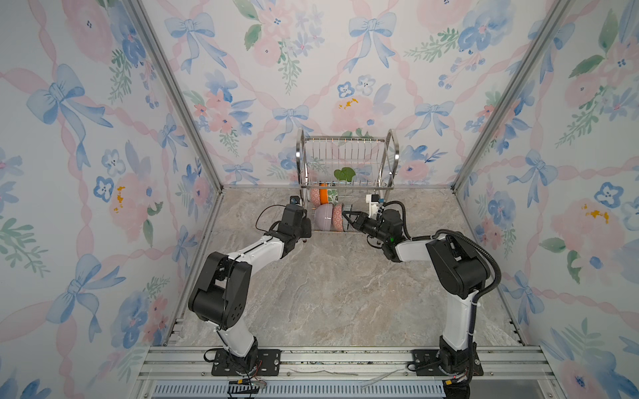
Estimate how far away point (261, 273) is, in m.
0.94
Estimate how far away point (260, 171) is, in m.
1.20
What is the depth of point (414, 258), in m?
0.70
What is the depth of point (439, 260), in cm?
56.8
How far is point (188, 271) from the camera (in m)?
1.00
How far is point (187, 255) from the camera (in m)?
1.00
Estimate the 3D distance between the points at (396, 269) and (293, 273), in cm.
39.3
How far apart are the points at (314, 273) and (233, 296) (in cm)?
49.9
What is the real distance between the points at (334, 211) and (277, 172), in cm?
41.7
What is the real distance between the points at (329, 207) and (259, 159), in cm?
43.7
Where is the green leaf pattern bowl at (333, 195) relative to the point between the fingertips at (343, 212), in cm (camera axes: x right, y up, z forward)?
-2.9, 7.9, 17.6
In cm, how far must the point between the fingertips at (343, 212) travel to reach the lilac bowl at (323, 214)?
7.3
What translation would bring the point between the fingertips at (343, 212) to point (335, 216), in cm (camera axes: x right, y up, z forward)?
-2.9, -1.5, 0.3
